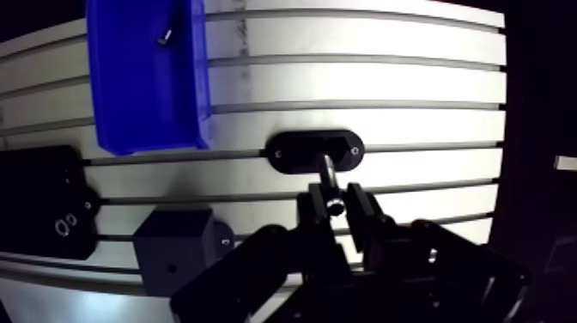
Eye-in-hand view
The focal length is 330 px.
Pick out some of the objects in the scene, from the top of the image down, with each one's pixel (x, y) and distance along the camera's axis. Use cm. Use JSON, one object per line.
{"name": "blue plastic bin", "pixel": [148, 58], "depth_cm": 32.2}
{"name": "black oval mount", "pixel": [288, 152], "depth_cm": 34.3}
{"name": "small metal bolt", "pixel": [61, 226], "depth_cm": 36.6}
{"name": "black block", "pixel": [173, 248], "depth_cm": 30.6}

